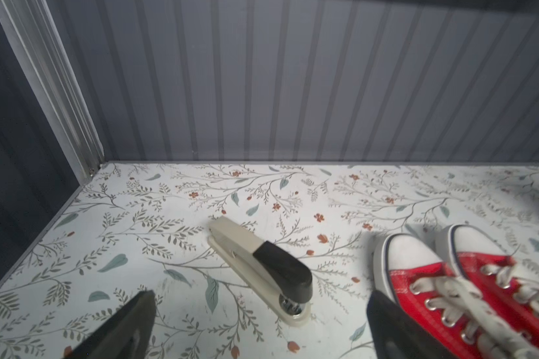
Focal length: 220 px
The gap from the gripper tips to the red sneaker at (438,297) is around 22.8 centimetres.
